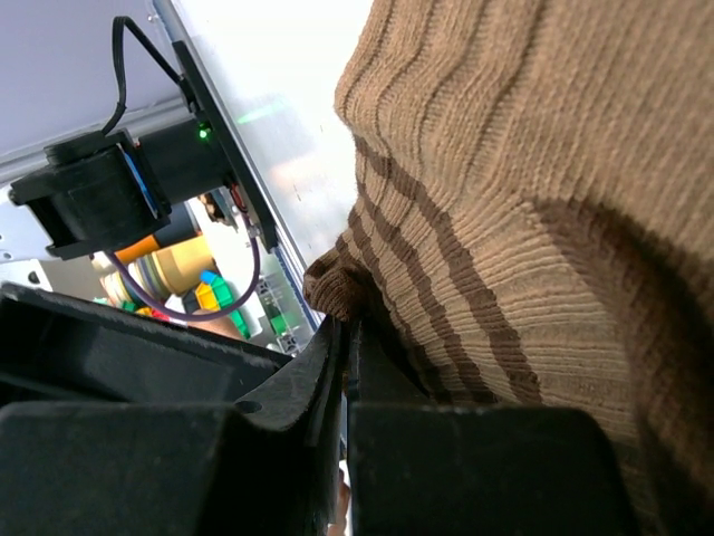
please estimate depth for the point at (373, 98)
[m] 0.074 m from the camera.
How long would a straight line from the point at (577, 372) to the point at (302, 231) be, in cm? Approximately 20.5 cm.
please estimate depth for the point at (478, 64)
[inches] The depth is 2.3 in.
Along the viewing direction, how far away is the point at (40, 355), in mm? Roughly 131 mm.
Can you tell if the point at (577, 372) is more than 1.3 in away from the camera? yes
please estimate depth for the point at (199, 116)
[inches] Its depth is about 14.6 in.
